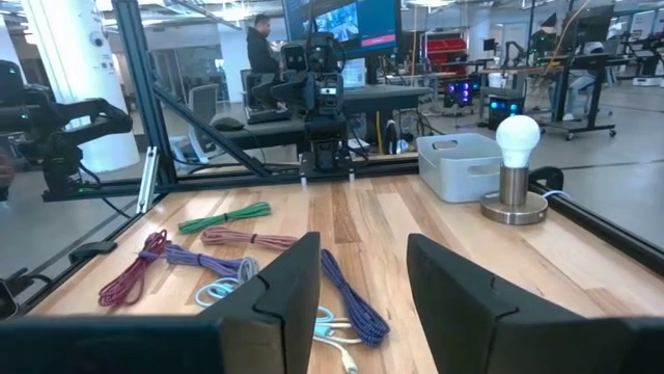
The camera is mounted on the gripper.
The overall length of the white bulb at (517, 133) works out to 0.08 m.
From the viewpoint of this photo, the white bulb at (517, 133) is 0.49 m away.
